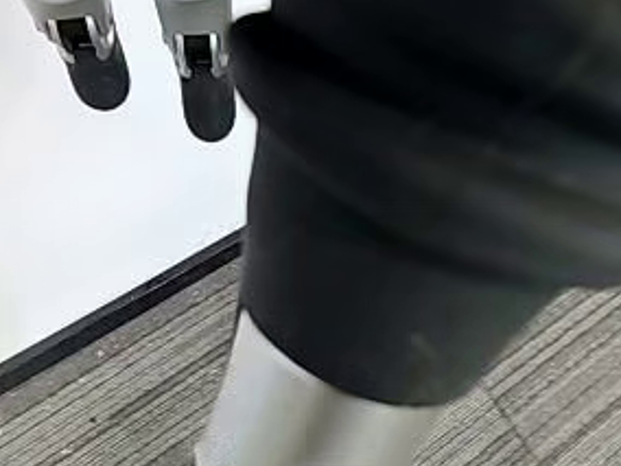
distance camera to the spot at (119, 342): 56.7 centimetres
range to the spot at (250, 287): 7.4 centimetres
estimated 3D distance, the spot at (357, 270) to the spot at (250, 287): 1.5 centimetres
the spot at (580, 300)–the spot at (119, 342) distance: 43.5 centimetres
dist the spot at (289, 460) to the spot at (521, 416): 59.1 centimetres
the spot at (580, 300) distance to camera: 67.7 centimetres
